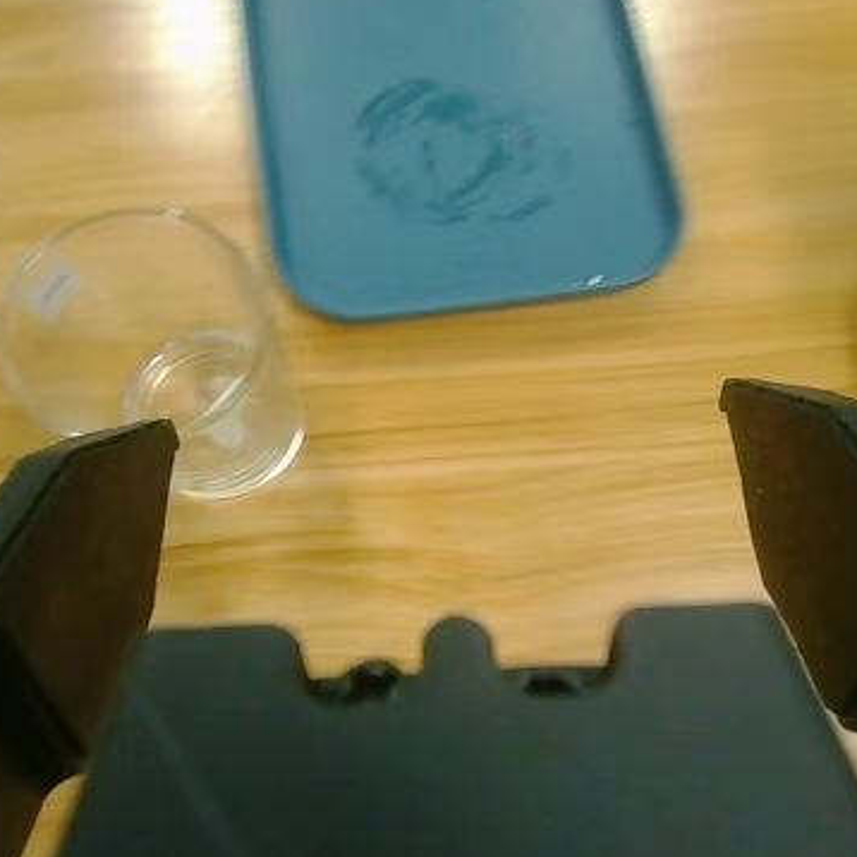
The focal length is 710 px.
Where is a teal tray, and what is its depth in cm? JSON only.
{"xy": [458, 68], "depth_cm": 31.5}
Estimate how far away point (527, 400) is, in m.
0.28
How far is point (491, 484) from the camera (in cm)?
27.1
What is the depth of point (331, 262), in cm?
29.0
